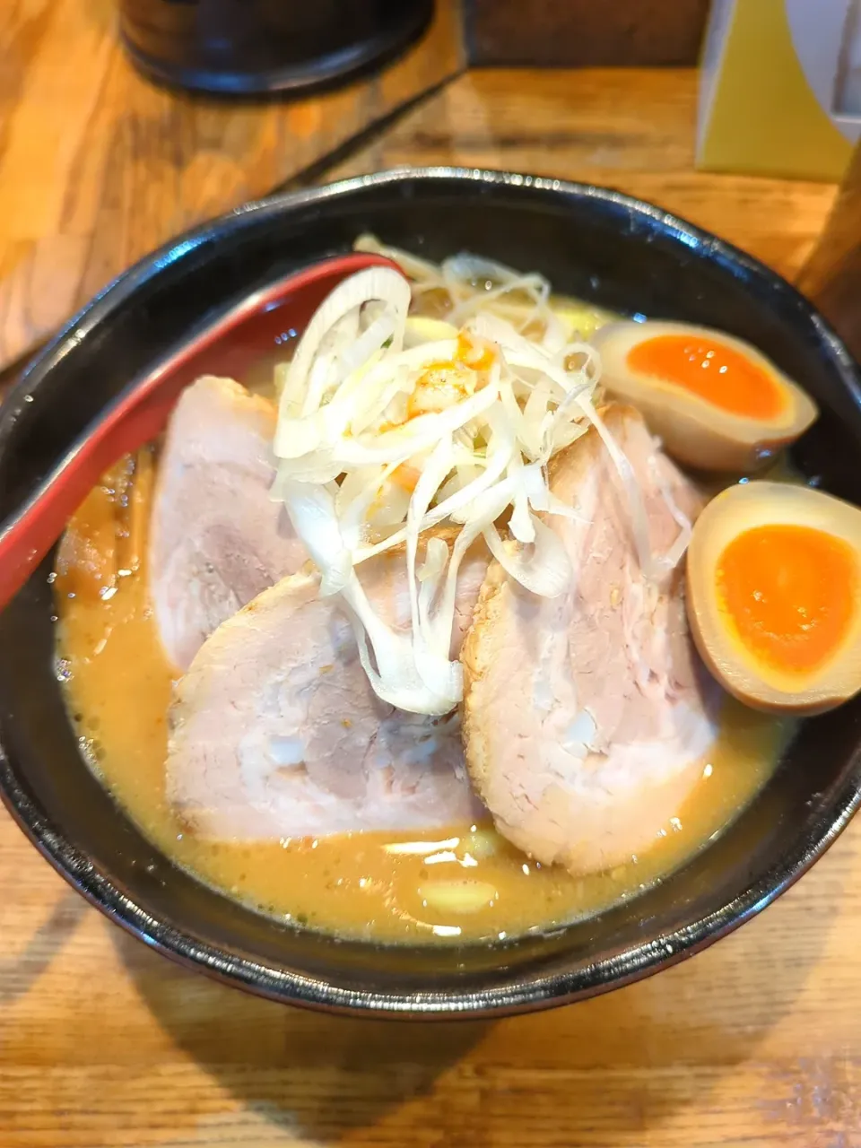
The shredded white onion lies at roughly twenty-three centimetres from the camera.
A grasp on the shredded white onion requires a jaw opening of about eight centimetres.
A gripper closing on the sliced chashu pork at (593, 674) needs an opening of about five centimetres.
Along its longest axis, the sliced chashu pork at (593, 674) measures nine centimetres.
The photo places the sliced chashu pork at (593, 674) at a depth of twenty-three centimetres.
